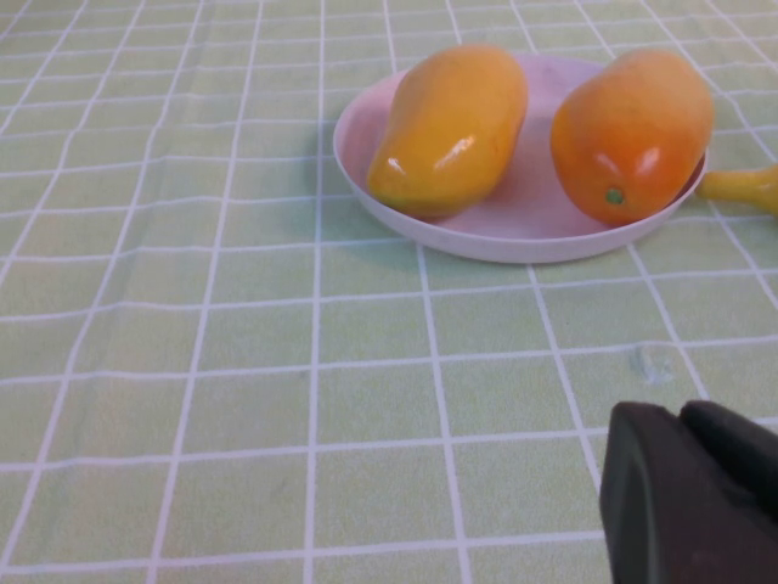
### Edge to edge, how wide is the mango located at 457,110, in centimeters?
6.3

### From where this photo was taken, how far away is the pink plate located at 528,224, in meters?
0.355

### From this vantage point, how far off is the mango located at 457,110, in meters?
0.335

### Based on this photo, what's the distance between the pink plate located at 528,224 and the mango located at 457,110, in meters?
0.065

